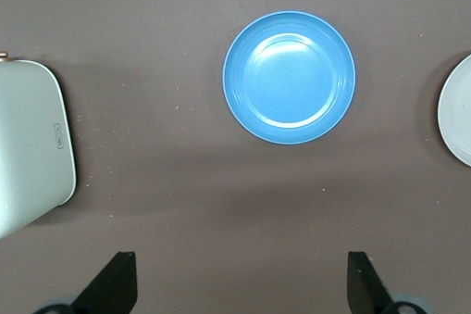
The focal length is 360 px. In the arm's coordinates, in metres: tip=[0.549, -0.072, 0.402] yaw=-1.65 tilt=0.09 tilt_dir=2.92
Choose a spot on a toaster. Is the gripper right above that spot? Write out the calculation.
Toaster: pixel (20, 169)
Where the gripper would land: (262, 117)
Gap right in the picture ≈ -0.302 m
Gap up in the picture ≈ -0.041 m
Picture right, in the arm's axes = (cos(yaw), sin(yaw)) = (cos(-1.65), sin(-1.65)) = (-0.079, -0.997)
Picture up, in the arm's axes = (-sin(yaw), cos(yaw)) = (0.997, -0.079)
Move = gap right × picture right + gap up × picture up = -0.302 × (-0.079, -0.997) + (-0.041) × (0.997, -0.079) = (-0.017, 0.304) m
Target = tip + move = (0.549, -0.072) + (-0.017, 0.304) = (0.532, 0.232) m
Length of the move = √((-0.017)² + 0.304²) = 0.304 m
Lined up (within 0.02 m)? 0.304 ≥ 0.02, so no
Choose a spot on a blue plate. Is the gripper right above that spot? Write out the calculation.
Blue plate: pixel (288, 66)
Where the gripper would land: (262, 117)
Gap right in the picture ≈ 0.041 m
Gap up in the picture ≈ 0.077 m
Picture right, in the arm's axes = (cos(yaw), sin(yaw)) = (cos(-1.65), sin(-1.65)) = (-0.079, -0.997)
Picture up, in the arm's axes = (-sin(yaw), cos(yaw)) = (0.997, -0.079)
Move = gap right × picture right + gap up × picture up = 0.041 × (-0.079, -0.997) + 0.077 × (0.997, -0.079) = (0.074, -0.047) m
Target = tip + move = (0.549, -0.072) + (0.074, -0.047) = (0.623, -0.119) m
Length of the move = √(0.074² + (-0.047)²) = 0.088 m
Lined up (within 0.02 m)? 0.088 ≥ 0.02, so no
